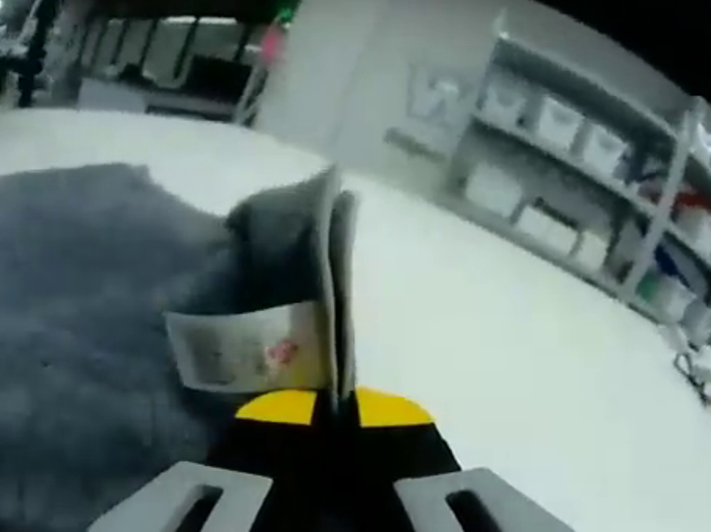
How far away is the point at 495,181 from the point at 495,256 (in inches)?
64.69

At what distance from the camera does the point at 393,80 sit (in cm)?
233.1

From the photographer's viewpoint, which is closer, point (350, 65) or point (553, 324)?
point (553, 324)

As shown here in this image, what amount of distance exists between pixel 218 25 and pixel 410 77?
262.1 centimetres

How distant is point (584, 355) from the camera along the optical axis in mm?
323

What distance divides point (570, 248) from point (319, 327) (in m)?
2.417

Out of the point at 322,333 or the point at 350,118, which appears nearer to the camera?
the point at 322,333

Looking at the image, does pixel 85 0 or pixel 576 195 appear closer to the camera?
pixel 576 195

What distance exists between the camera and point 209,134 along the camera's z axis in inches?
27.52

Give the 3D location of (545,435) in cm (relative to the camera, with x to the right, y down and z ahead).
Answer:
(12.7, 11.4, 17.5)

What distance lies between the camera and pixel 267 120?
2.526m

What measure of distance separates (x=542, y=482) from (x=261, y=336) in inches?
6.68

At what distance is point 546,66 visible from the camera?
5.200 ft

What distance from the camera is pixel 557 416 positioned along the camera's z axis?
0.648 feet

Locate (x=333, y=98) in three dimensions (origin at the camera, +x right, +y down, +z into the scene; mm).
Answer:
(-153, -1303, 2368)

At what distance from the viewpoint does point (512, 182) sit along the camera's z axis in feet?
6.539

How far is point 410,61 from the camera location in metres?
2.252

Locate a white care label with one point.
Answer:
(250, 350)
